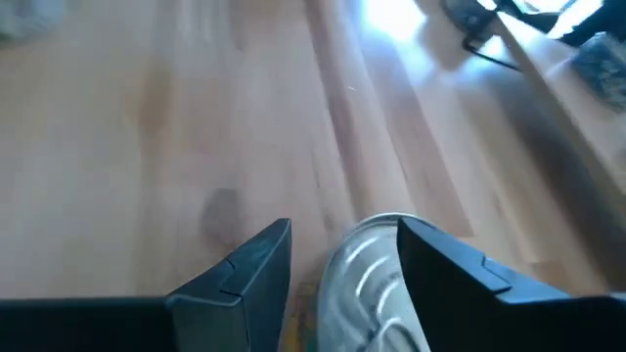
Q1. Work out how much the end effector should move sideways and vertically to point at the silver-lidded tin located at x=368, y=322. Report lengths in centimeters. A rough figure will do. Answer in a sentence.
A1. For a straight-on approach to the silver-lidded tin located at x=368, y=322, shift the end effector 1 centimeter to the right and 4 centimeters down.

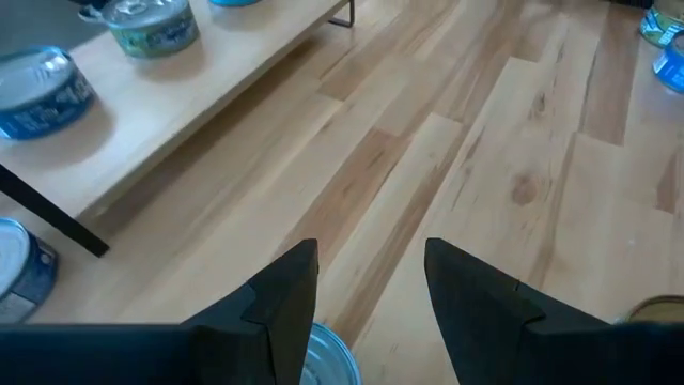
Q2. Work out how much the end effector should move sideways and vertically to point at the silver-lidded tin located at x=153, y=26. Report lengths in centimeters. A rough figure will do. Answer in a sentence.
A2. For a straight-on approach to the silver-lidded tin located at x=153, y=26, shift the end effector 20 centimeters to the left and 10 centimeters up.

